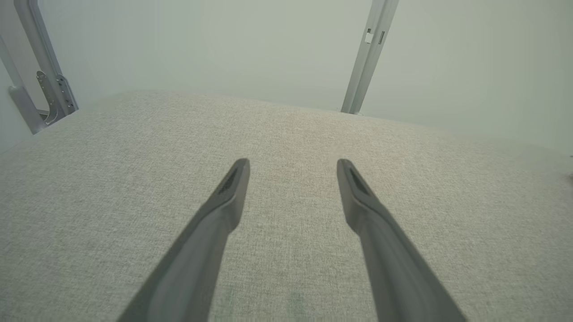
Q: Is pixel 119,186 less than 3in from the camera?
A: No
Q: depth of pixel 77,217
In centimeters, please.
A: Approx. 16.5cm
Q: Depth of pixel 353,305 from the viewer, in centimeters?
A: Approx. 14.9cm
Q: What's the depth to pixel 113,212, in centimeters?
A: Approx. 17.4cm
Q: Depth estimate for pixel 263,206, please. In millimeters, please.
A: Approx. 200mm
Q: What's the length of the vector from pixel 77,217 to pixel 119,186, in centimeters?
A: Approx. 3.8cm
